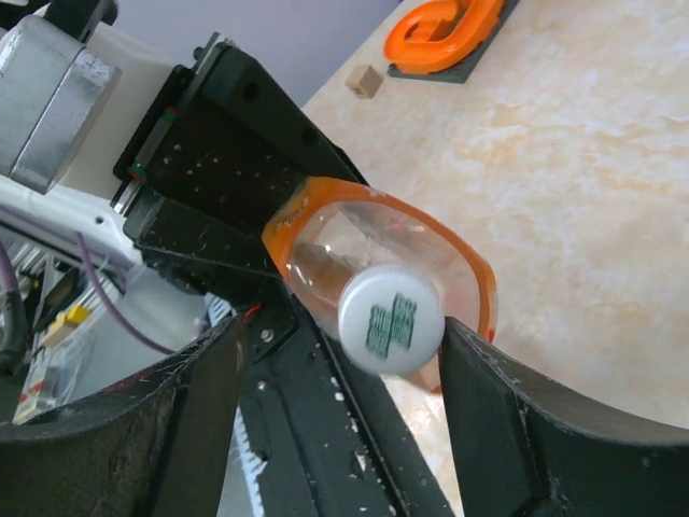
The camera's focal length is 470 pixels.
farther target (the point at (539, 187), the white cap near (390, 334)) ... The point at (539, 187).
farther target (the point at (497, 430), the point at (286, 181)) ... The point at (286, 181).
farther target (the point at (532, 326), the point at (338, 175)) ... The point at (532, 326).
farther target (the point at (114, 282), the point at (660, 67)) ... The point at (114, 282).
true distance the point at (539, 187) to the white cap near (390, 334) ... 31.1 cm.
